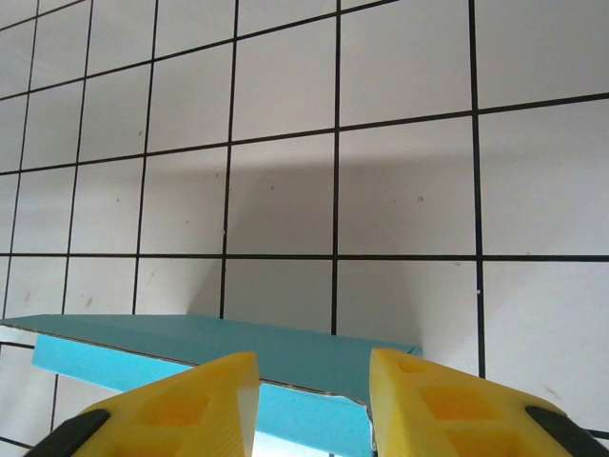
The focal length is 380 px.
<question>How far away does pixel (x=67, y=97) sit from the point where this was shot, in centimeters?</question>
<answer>43.1</answer>
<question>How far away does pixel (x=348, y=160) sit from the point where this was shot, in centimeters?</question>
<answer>28.9</answer>
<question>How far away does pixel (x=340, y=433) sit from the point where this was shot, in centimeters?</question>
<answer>14.1</answer>
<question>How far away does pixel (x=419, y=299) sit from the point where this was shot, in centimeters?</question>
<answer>25.8</answer>
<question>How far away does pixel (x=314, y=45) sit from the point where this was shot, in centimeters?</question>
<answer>31.2</answer>
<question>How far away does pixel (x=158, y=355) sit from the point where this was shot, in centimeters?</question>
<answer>17.3</answer>
